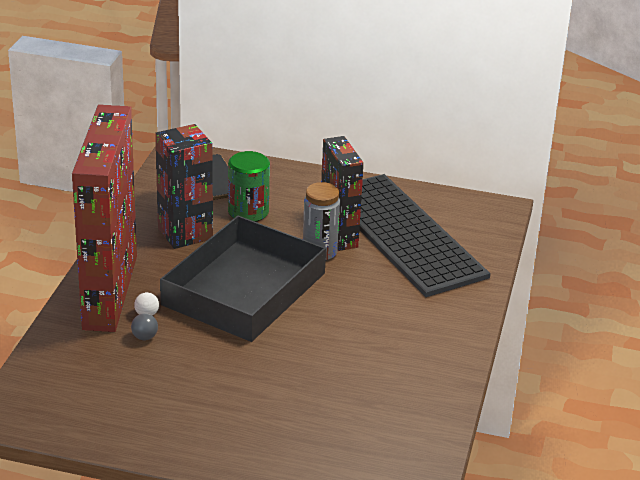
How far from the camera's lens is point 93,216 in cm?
226.1

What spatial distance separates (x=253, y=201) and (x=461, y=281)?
402 mm

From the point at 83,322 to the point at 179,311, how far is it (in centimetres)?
15.9

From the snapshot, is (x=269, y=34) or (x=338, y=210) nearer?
(x=338, y=210)

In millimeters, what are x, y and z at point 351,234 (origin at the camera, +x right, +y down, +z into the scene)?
(55, -10, 2589)

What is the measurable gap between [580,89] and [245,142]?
191.0 centimetres

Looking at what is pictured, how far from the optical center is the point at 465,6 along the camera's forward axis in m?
2.753

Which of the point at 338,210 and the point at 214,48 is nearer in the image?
the point at 338,210

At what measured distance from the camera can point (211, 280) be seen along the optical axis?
8.226 feet

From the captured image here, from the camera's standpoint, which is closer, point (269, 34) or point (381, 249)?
point (381, 249)

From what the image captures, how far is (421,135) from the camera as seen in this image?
115.15 inches

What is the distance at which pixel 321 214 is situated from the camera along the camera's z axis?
2.510m

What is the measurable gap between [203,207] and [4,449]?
603 millimetres

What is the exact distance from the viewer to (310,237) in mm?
2543

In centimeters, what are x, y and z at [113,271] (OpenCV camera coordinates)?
(-32.3, 4.9, 232.6)

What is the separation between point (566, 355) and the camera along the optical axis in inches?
139.26

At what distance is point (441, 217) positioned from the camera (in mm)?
2702
